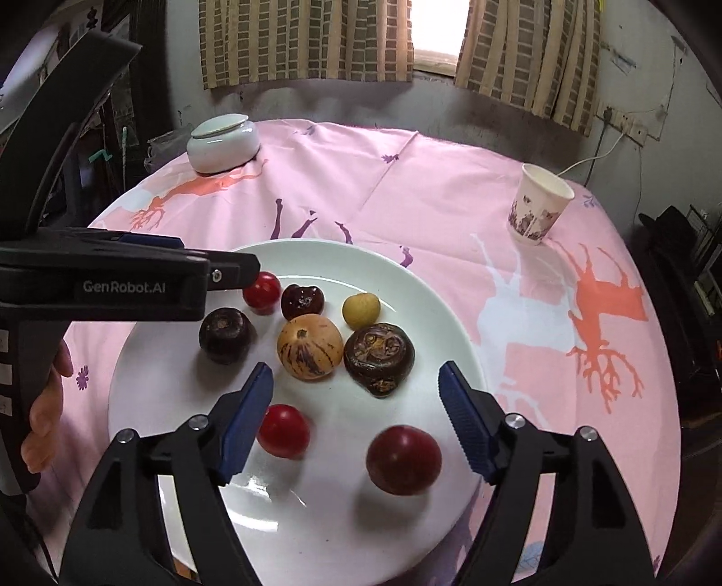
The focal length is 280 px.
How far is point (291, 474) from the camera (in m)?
0.14
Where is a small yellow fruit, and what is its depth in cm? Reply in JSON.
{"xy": [361, 310], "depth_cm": 19.1}
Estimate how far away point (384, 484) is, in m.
0.11
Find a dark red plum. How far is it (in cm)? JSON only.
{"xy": [403, 459], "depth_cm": 10.8}
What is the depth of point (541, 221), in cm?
25.9
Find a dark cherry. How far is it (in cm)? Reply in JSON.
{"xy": [302, 300], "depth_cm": 19.4}
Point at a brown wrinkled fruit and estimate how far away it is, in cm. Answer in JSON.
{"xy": [377, 354], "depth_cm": 16.6}
